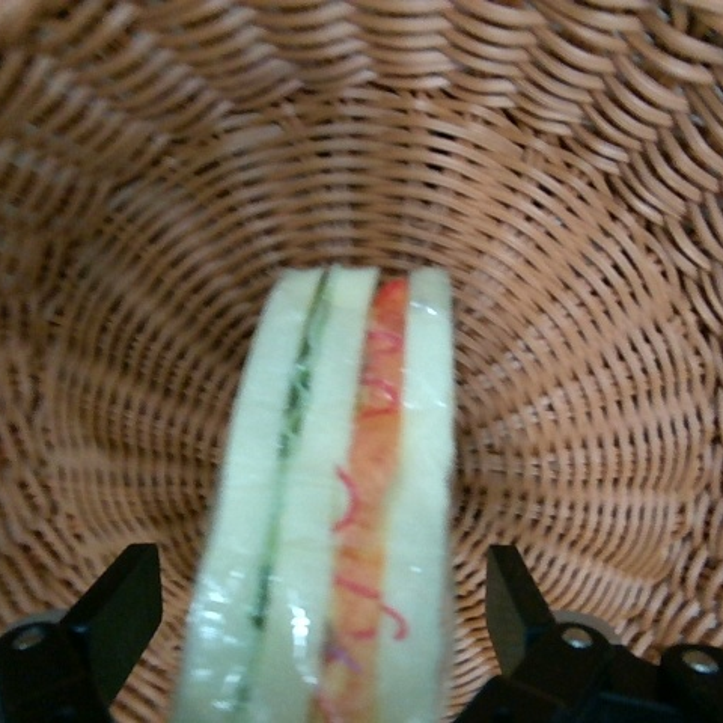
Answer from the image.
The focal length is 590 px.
1. On which side, left or right, of the fingers is the basket at (x=619, y=172)?
A. left
B. right
B
2. vertical gripper-frame offset to the basket at (x=619, y=172)?
A. 0.106 m down
B. 0.106 m up
B
3. How far forward is the basket at (x=619, y=172), measured from the fingertips along where the gripper points in meters?
0.013 m.
